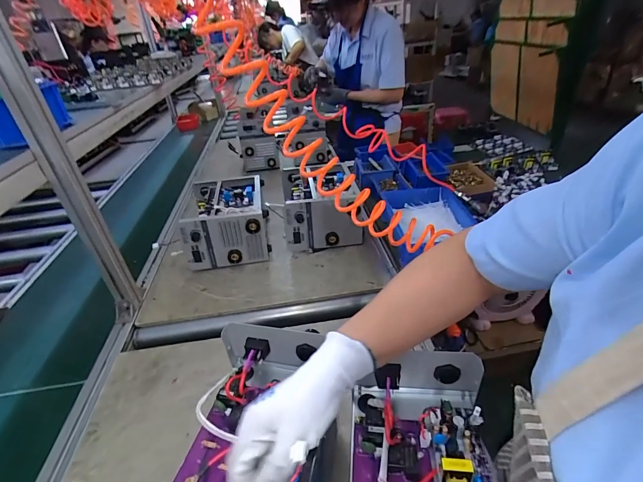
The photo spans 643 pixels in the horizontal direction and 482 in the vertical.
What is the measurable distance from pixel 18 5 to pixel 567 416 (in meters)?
2.142

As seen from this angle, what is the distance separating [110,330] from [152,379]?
0.214 meters

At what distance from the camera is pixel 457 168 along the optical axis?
1227 mm

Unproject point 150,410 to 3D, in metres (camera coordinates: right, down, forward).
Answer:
(-0.306, 0.304, 0.601)

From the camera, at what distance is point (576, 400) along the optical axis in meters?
0.219

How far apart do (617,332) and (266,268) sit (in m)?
0.790

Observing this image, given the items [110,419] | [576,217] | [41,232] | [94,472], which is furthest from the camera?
[41,232]

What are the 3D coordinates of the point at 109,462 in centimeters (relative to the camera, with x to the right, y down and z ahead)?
(-33.7, 35.2, 53.4)

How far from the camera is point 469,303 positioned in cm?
35.5

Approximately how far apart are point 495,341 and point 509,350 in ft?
0.208

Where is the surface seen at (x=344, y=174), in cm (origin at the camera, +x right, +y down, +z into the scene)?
(7.4, -21.4, 107.8)

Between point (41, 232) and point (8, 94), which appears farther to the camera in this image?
point (41, 232)

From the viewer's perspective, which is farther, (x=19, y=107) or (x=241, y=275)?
(x=241, y=275)

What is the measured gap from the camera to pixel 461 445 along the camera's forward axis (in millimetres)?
363

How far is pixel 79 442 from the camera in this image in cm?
56.2

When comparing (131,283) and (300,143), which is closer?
(131,283)

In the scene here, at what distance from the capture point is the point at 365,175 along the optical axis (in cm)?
116.6

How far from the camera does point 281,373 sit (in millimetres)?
484

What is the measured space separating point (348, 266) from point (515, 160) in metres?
0.956

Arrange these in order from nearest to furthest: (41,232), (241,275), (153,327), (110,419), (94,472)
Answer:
(94,472)
(110,419)
(153,327)
(241,275)
(41,232)

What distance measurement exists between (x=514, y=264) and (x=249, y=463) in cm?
28.8

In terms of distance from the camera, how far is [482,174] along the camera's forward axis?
1.231m

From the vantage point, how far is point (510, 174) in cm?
124.9
